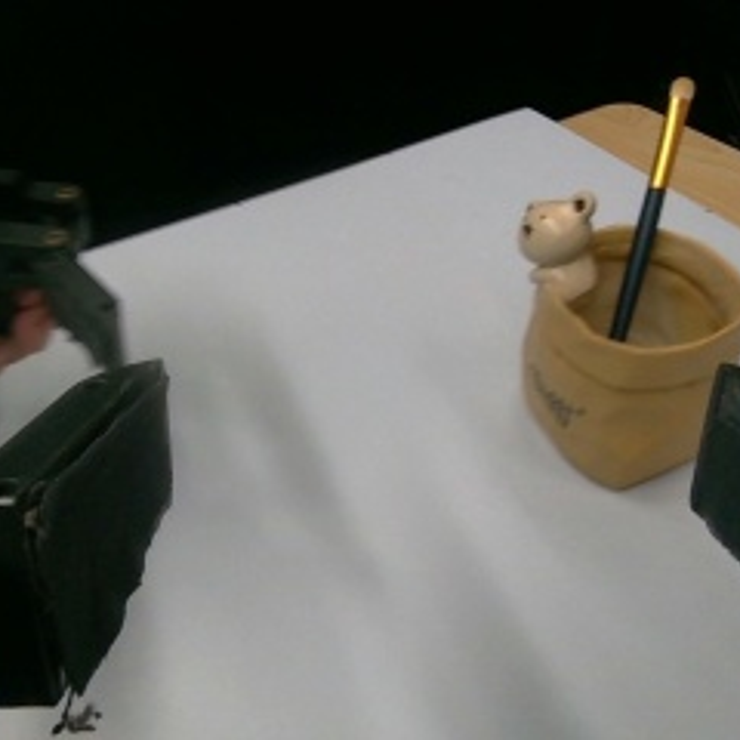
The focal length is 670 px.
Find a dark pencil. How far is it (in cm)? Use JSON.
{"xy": [642, 226], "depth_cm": 25.4}
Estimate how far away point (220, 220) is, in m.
0.48
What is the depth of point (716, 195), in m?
0.45
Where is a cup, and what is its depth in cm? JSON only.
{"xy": [618, 393], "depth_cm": 23.4}
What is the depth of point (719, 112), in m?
1.34
